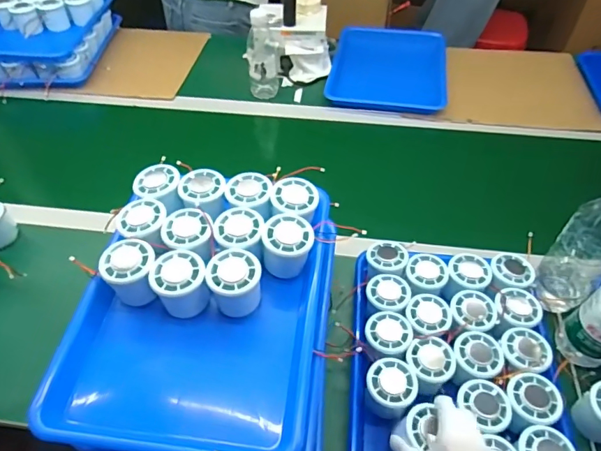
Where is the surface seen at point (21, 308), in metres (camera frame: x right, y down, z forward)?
(-0.427, 0.128, 0.688)

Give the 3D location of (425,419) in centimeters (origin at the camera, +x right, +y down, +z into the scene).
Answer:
(13.2, 20.6, 47.7)

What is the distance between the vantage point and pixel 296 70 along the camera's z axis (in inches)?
40.48

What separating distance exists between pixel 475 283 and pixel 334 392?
237mm

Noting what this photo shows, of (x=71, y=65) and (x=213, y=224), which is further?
(x=71, y=65)

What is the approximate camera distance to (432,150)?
939mm

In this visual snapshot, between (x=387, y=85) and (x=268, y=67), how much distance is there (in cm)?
26.2

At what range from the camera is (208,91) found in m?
1.04

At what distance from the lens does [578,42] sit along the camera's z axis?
1.68 metres

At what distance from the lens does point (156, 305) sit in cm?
50.4

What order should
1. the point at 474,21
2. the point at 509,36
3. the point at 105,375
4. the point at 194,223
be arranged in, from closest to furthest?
the point at 105,375 < the point at 194,223 < the point at 474,21 < the point at 509,36

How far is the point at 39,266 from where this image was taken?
0.72m

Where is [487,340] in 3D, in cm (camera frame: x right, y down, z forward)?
(22.9, 14.0, 55.0)

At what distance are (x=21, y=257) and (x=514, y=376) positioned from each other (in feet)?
2.39

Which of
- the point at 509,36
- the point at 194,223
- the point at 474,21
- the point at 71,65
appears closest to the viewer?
the point at 194,223

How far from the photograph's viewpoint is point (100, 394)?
1.480 feet

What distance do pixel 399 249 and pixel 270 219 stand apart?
217mm

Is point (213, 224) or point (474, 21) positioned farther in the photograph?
point (474, 21)

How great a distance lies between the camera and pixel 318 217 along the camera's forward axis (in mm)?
557

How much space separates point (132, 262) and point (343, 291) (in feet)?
1.01

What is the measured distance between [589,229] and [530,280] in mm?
101

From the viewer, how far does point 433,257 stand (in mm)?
625

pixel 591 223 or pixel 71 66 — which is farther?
pixel 71 66
